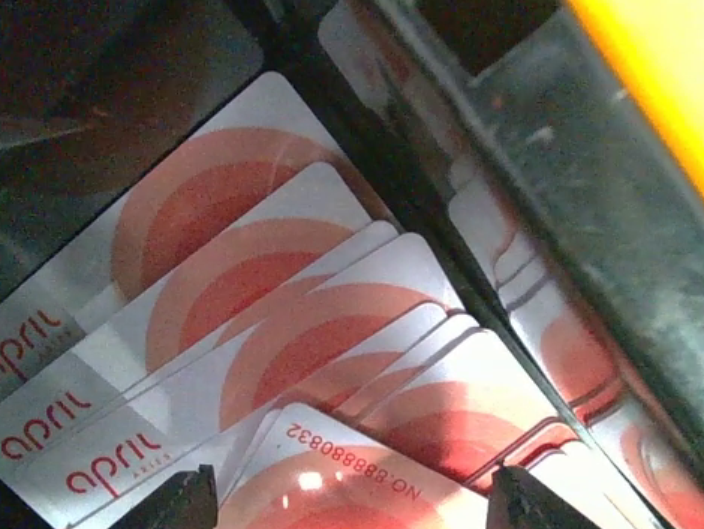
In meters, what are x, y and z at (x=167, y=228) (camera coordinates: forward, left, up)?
(0.104, 0.033, 0.006)

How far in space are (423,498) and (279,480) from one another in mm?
25

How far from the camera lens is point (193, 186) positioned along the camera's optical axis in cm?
10.3

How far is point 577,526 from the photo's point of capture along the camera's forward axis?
6.9 cm

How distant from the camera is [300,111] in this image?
0.101 m

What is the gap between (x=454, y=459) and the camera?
0.335 feet

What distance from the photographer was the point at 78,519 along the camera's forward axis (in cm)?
10.8

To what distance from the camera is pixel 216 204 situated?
0.103m

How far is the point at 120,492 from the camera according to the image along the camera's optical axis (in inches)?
4.20

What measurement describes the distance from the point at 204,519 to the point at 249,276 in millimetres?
40

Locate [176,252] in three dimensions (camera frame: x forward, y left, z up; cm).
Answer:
(10.4, 3.1, 0.2)

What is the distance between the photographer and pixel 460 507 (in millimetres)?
102

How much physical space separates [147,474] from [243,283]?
40mm

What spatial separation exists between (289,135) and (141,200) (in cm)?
2.9

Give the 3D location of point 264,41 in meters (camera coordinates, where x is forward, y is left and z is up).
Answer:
(0.103, 0.015, 0.038)

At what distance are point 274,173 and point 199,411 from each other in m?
0.043

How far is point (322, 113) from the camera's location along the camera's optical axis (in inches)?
4.04

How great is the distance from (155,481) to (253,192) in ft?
0.184
